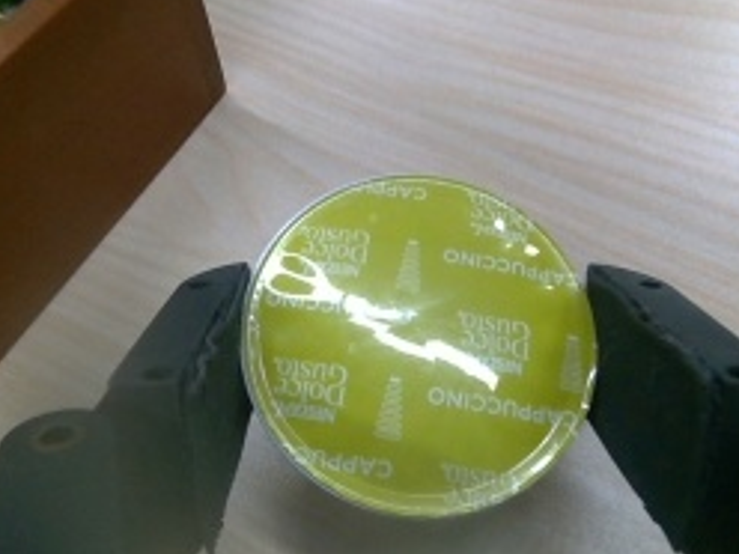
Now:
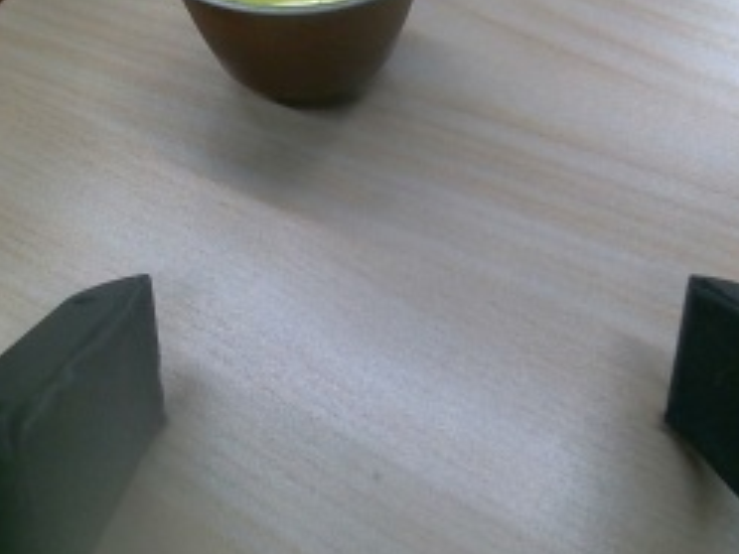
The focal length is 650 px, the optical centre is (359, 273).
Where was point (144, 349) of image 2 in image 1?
on the gripper
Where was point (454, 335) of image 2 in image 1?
out of view
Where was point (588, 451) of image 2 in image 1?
out of view
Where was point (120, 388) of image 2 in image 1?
on the gripper
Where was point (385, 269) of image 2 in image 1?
out of view
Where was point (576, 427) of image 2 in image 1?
out of view
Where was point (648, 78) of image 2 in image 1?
out of view
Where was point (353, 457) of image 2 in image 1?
out of view
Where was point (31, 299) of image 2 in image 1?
out of view
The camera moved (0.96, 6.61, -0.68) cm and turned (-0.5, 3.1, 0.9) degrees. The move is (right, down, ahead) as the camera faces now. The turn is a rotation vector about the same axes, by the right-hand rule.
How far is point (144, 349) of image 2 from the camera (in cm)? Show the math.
Same point in image 1: it moves with the camera, so can't triangulate
Estimated depth ≈ 8.7 cm
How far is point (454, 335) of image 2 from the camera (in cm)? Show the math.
Same point in image 1: out of view, so can't triangulate
Estimated depth ≈ 11.3 cm
